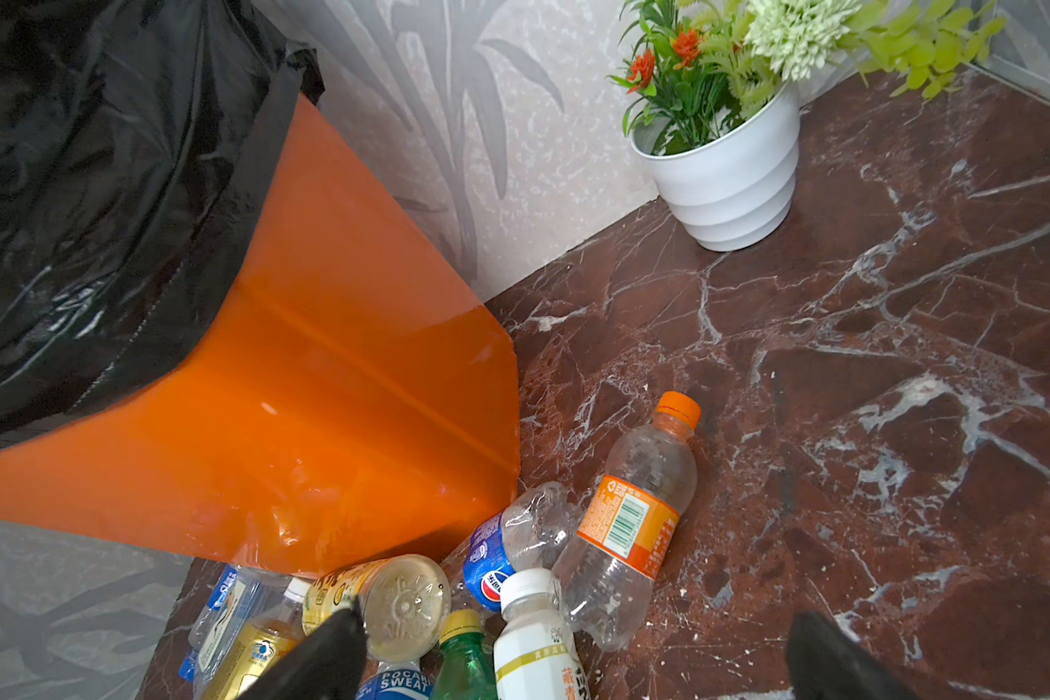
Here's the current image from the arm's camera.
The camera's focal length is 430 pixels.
in the photo, does the white-and-orange tea bottle at (608, 565) have to go down or up to get to the white-capped bottle at (541, 676)?
down
Is the white-and-orange tea bottle at (608, 565) wider than 1 in across?
yes
